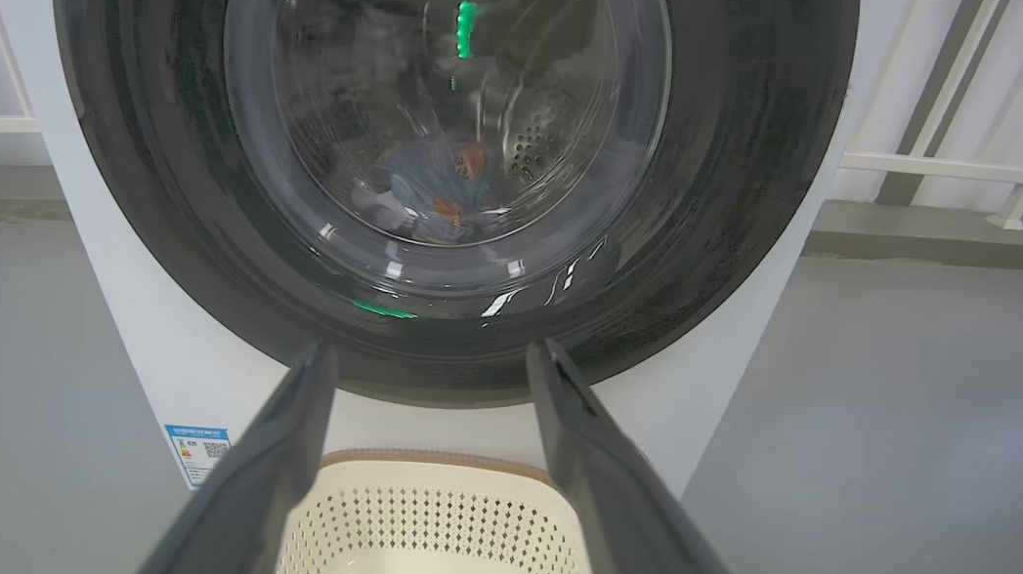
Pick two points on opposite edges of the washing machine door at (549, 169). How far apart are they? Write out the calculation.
Physical size: about 44.5 cm
Edge pixels: (100, 169), (818, 169)
Size in the image = 818 - 100 = 718 px
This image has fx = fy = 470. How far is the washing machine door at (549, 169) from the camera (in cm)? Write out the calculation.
Depth = focal length * physical size / size in the image = 470 * 44.5 / 718 = 29.1 cm
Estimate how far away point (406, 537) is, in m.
0.489
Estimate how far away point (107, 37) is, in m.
0.257
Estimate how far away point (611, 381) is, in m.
0.429
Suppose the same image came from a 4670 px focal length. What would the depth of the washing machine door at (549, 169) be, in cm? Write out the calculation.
Depth = focal length * physical size / size in the image = 4670 * 44.5 / 718 = 289.4 cm
